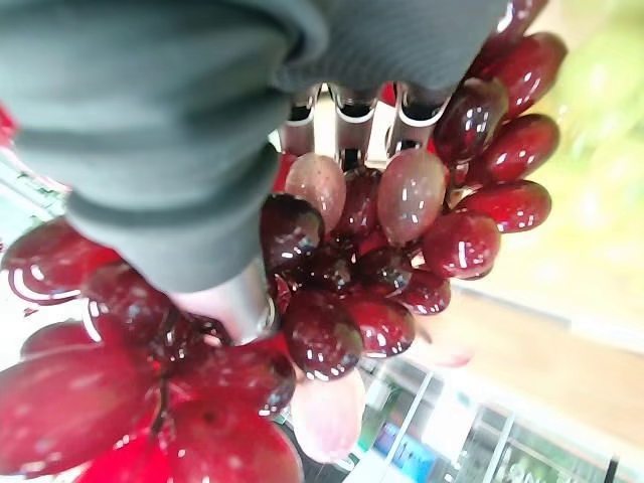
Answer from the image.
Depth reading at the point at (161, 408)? 8 cm
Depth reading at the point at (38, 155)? 4 cm
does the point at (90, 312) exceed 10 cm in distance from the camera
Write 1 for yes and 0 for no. 0
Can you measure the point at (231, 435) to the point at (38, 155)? 6 cm
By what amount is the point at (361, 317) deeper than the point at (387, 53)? 4 cm
